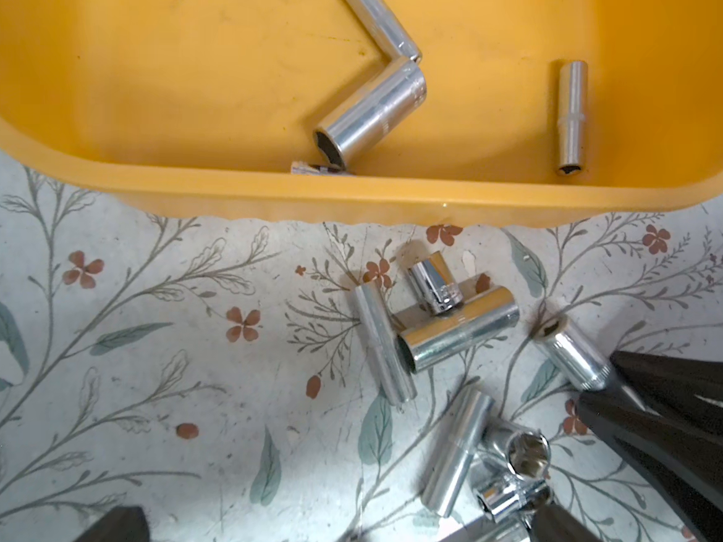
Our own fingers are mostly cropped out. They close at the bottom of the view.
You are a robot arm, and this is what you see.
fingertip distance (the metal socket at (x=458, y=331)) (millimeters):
88
